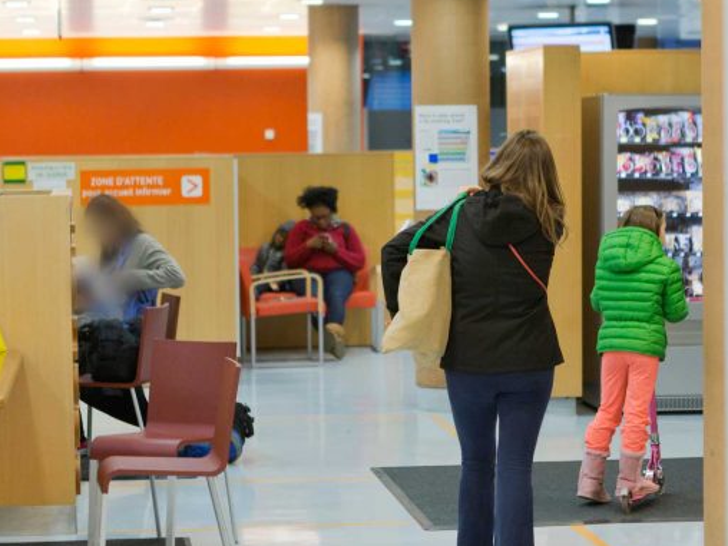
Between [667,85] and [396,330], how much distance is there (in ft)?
17.8

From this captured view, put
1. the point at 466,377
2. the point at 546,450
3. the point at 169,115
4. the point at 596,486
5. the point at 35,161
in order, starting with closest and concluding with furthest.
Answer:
the point at 466,377 < the point at 596,486 < the point at 546,450 < the point at 35,161 < the point at 169,115

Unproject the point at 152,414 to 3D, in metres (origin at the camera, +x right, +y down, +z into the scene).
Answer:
(-0.82, 0.55, 6.29)

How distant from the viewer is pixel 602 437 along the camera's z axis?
6730 mm

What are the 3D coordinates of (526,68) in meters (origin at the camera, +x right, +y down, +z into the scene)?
(0.99, -1.25, 9.88)

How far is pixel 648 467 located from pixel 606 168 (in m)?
2.85

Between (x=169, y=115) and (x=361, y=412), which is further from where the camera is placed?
(x=169, y=115)

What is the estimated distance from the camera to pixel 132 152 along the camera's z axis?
2357 cm

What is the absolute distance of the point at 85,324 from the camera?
7.50 m

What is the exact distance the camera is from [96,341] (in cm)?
747

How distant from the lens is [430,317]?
5029 mm

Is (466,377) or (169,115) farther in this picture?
(169,115)

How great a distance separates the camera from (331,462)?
8.29 m

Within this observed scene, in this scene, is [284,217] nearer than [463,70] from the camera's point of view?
No

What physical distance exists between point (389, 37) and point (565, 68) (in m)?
13.4

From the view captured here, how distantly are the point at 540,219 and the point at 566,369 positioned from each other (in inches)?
187

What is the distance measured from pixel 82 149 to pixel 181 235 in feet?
36.6

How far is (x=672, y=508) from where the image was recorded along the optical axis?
22.5 ft

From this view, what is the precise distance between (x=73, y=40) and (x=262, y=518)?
17.1 m

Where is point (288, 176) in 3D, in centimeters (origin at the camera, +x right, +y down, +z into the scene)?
(-64, -81, 1381)

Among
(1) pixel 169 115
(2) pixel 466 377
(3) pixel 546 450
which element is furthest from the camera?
(1) pixel 169 115

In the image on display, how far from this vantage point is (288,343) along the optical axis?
13.9 meters

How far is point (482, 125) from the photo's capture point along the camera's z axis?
35.7ft
